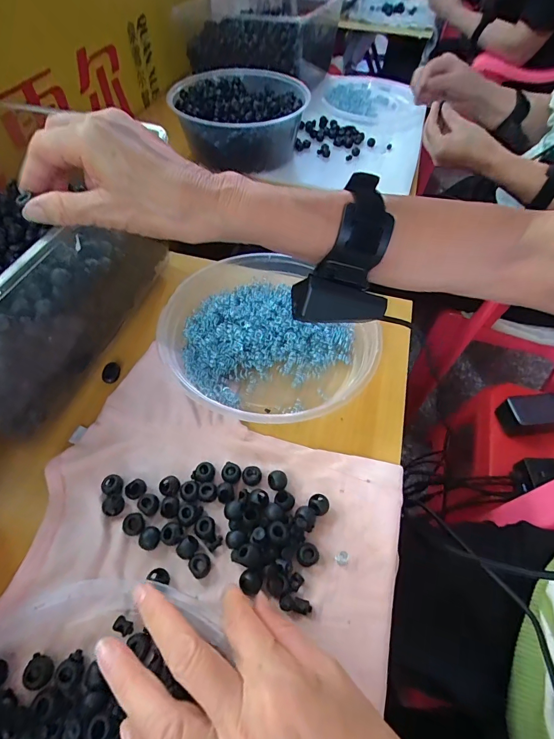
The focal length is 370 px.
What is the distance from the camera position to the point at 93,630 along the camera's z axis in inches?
9.48

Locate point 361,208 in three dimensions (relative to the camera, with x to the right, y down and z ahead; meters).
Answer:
(0.055, -0.105, 0.241)

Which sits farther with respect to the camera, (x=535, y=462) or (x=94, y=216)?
(x=535, y=462)

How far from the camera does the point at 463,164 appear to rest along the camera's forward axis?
0.598 meters

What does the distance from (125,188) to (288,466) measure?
23.0 cm

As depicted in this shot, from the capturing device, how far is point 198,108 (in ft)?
1.960

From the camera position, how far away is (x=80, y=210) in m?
0.233

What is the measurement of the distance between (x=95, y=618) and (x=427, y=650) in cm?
29.0

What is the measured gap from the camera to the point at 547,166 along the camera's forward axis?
0.533 meters

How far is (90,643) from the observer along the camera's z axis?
0.778 feet

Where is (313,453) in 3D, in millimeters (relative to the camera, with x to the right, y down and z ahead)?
(31, 72, 313)

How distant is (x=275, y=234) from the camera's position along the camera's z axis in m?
0.242

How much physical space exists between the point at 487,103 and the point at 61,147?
0.752 meters

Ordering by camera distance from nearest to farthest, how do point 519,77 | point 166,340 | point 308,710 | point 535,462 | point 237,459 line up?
point 308,710 < point 237,459 < point 166,340 < point 535,462 < point 519,77

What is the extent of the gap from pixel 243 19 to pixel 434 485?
0.972m

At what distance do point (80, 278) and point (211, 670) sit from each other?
27.9 centimetres

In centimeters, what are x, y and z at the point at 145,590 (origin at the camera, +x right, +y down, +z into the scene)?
(-7.3, 12.2, 20.5)

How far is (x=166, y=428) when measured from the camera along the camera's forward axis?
0.326 metres

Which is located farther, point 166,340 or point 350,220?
point 166,340

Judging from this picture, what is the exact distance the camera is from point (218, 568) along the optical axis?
26.3 cm

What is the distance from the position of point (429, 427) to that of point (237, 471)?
0.773 m

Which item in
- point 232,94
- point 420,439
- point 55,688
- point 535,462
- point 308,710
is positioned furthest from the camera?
point 420,439

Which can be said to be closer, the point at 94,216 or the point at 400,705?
the point at 94,216
